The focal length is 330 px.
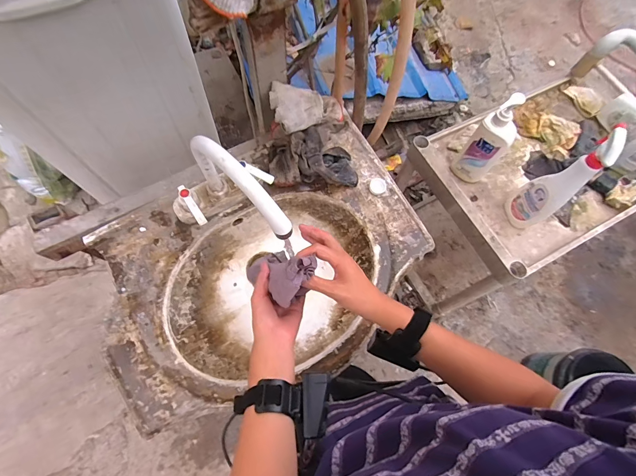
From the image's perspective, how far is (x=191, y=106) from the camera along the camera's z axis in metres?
0.844

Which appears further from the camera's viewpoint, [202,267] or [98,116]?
[98,116]

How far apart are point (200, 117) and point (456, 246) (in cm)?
108.9

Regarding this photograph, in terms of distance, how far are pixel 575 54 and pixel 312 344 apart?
214.5 cm

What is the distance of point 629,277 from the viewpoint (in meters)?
1.398

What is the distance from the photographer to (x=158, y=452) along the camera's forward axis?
1.165 meters

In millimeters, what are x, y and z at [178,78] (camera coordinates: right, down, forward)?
(-317, -364, 755)

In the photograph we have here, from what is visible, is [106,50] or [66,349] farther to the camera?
[66,349]

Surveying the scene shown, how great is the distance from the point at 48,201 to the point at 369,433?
1668 mm

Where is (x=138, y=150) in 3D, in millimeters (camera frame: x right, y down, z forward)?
(-485, -238, 899)

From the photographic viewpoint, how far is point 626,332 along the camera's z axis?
1341 millimetres

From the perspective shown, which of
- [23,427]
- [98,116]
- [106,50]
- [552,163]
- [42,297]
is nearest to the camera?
[106,50]

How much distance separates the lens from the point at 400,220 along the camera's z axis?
64.4 cm

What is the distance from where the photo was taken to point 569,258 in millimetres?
1416

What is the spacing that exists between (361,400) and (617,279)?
5.012ft

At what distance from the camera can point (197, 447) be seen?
117.5 centimetres

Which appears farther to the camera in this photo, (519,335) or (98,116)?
(519,335)

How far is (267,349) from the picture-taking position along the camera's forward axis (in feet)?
1.386

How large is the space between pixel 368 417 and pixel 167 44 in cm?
75.8

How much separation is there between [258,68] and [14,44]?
1.368 ft

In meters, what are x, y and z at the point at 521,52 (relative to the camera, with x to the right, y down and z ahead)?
(1.075, -0.979, 1.757)

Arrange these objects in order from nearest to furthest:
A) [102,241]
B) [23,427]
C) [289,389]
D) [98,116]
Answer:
1. [289,389]
2. [102,241]
3. [98,116]
4. [23,427]

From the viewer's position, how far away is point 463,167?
2.802 ft
